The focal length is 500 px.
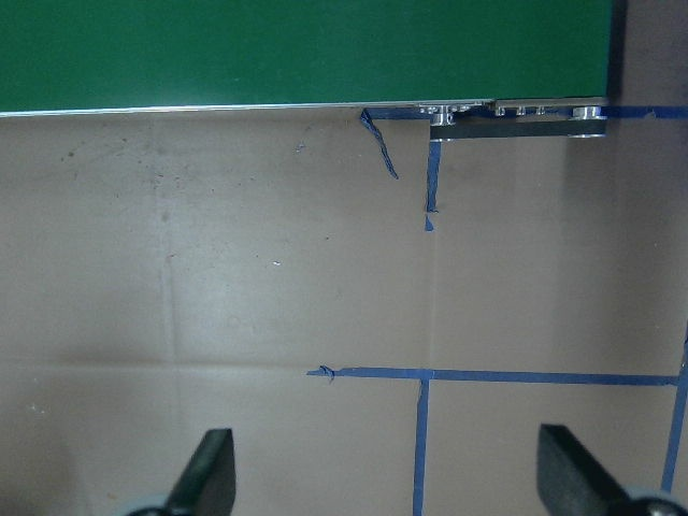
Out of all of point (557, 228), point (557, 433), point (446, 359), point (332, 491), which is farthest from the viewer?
point (332, 491)

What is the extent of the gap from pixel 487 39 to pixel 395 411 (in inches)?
13.19

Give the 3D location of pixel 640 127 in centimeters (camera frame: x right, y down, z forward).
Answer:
(24.2, -10.6, 41.4)

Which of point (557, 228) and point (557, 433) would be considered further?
point (557, 228)

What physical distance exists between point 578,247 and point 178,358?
1.269 feet

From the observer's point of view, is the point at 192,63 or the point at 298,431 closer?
the point at 192,63

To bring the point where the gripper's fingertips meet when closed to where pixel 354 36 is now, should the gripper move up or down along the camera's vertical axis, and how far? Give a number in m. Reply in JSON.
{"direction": "up", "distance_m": 0.214}

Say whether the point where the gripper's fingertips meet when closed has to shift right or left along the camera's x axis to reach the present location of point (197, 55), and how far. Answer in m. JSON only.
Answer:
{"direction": "left", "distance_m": 0.121}

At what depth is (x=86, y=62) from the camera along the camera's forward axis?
363 mm

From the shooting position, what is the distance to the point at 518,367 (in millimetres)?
464

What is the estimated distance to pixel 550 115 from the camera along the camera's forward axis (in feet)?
1.161

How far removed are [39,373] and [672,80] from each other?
2.104ft

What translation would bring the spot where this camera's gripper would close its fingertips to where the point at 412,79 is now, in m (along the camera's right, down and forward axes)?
(0.033, -0.184, 0.192)

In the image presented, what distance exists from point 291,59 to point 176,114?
5.48 inches

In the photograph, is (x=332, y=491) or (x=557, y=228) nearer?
(x=557, y=228)

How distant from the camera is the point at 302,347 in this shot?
0.474 meters

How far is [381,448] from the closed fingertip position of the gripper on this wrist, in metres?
0.357

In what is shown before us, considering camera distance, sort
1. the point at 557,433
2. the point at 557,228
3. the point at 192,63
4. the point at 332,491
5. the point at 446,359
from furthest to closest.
the point at 332,491, the point at 446,359, the point at 557,228, the point at 192,63, the point at 557,433

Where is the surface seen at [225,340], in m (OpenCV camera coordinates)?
(-0.121, 0.082, 0.478)

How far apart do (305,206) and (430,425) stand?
0.794 ft

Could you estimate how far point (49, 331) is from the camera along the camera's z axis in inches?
19.20

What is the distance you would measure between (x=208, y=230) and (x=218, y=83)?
145mm

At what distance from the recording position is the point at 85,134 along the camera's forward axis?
44.5cm

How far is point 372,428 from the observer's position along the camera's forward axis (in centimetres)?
48.7

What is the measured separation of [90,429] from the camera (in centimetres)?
50.8

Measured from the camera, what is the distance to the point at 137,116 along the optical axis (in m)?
0.439

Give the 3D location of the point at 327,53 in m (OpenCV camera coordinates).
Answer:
(-0.016, -0.143, 0.352)
